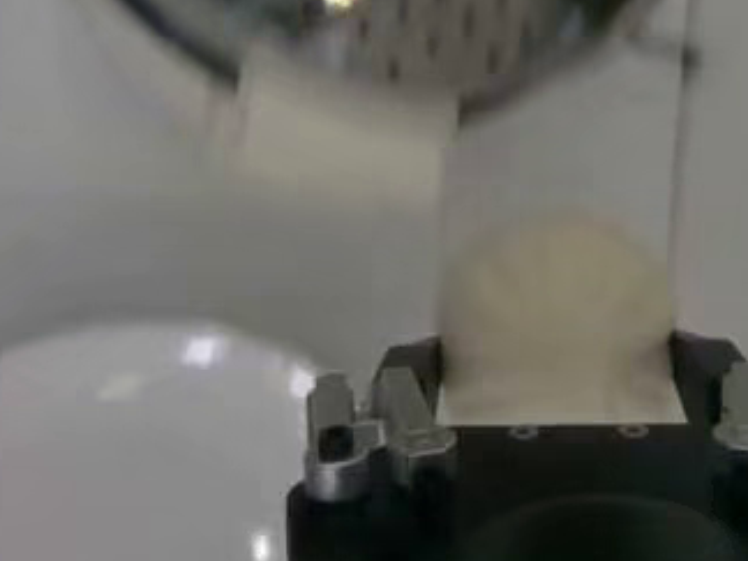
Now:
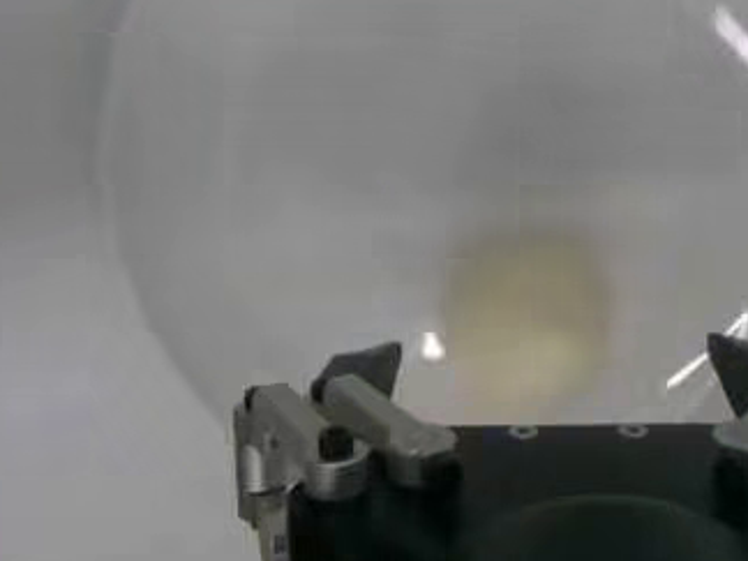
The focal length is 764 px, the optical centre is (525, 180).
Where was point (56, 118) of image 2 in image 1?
out of view
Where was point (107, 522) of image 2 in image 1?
out of view
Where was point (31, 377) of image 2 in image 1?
out of view
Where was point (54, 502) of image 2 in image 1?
out of view
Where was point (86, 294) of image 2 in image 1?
out of view
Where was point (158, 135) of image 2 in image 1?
out of view
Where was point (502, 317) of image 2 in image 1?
out of view
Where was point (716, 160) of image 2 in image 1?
out of view
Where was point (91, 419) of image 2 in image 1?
out of view
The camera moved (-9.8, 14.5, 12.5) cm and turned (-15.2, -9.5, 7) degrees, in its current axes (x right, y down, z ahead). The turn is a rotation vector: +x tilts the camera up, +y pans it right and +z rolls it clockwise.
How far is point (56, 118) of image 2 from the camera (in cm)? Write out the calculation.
Same point in image 1: out of view, so can't triangulate
Depth ≈ 29.6 cm
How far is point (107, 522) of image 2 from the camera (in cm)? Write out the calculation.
Same point in image 1: out of view, so can't triangulate
Depth ≈ 31.1 cm
